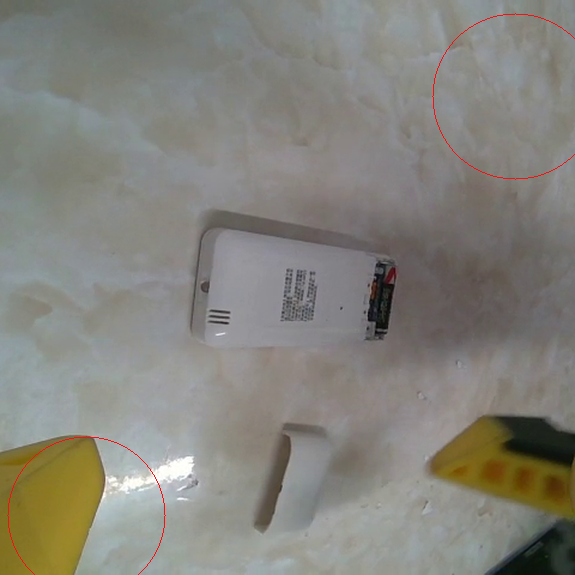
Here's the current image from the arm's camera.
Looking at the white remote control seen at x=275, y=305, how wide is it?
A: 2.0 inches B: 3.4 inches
A
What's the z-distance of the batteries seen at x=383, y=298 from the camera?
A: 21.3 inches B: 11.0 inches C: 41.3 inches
B
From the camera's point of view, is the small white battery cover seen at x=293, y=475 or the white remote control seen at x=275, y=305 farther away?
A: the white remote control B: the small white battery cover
B
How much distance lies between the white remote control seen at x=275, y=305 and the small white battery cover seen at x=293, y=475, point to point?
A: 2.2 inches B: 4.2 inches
B
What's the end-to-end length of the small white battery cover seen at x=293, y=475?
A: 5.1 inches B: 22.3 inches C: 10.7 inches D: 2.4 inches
D
